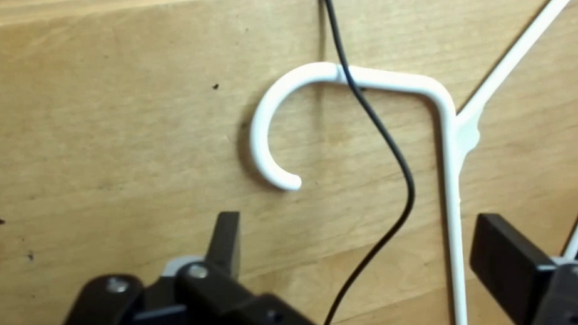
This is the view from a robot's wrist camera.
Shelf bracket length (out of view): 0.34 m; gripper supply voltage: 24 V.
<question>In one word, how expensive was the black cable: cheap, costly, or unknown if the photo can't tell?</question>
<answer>Unknown</answer>
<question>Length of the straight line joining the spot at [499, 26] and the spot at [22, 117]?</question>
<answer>21.5 cm</answer>
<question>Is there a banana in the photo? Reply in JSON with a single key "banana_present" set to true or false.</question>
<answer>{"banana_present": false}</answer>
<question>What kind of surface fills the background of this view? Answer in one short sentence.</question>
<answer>The background is a light brown wooden surface.</answer>
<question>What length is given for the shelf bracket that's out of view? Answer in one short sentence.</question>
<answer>The shelf bracket's length is given as 0.34 m.</answer>
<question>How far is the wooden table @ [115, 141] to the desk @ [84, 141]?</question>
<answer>1.2 cm</answer>
